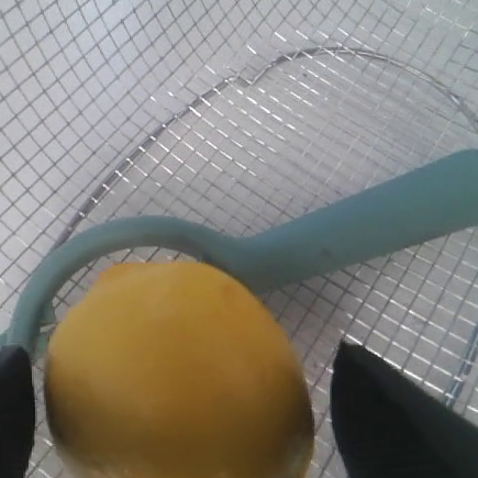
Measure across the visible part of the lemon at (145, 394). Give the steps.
Actual size ≈ 5.0 cm
Opposite edges: (46, 394), (308, 394)
Size in the image = 308 - 46 = 262 px
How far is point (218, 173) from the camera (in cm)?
19.0
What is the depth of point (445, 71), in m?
0.207
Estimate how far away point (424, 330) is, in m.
0.168
